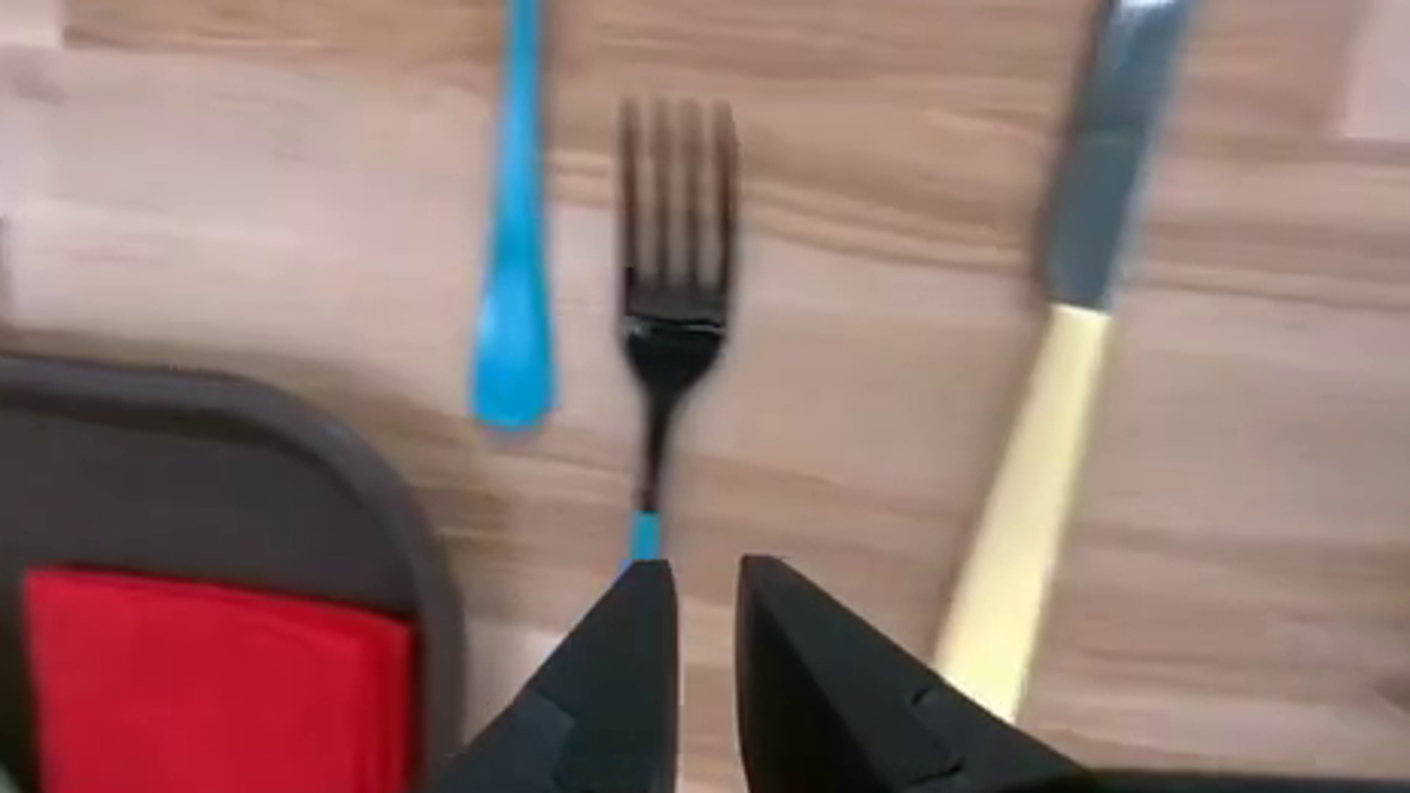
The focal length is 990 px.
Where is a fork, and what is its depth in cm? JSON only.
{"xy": [679, 238], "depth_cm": 21.8}
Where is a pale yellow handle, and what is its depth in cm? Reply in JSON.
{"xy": [989, 639], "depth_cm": 21.1}
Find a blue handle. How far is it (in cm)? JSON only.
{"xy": [515, 384], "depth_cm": 23.1}
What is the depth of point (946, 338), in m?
0.21
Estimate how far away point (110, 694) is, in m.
0.27
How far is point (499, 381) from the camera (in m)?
0.23
